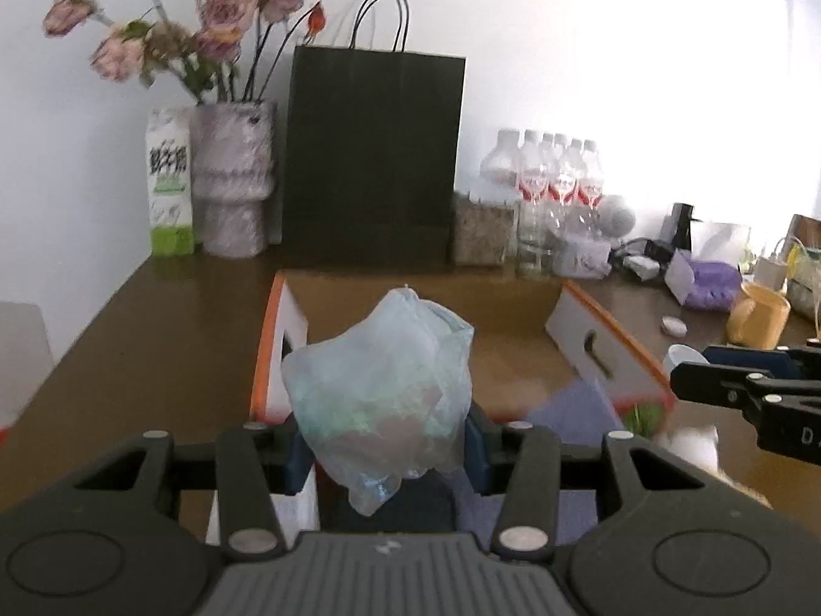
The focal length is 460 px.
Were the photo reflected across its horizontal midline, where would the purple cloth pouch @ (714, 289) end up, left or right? Right
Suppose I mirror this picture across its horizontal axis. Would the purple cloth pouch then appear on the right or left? Right
